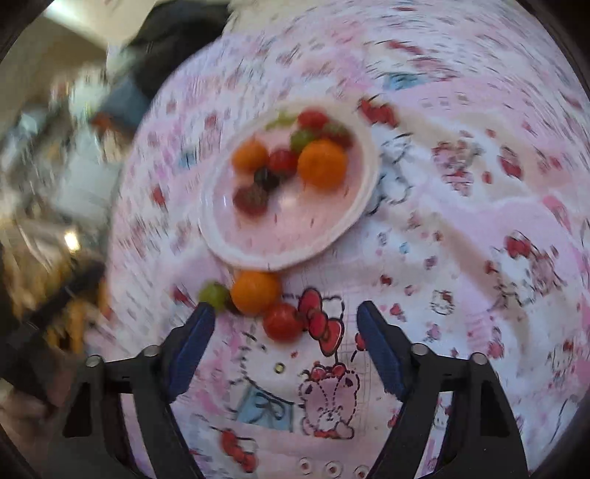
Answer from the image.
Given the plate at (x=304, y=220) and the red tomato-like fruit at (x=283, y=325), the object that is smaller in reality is the red tomato-like fruit.
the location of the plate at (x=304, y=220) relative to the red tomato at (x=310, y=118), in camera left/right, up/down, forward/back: 0.3in left, 4.2in down and 0.0in forward
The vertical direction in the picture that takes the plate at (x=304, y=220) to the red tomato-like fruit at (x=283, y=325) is down.
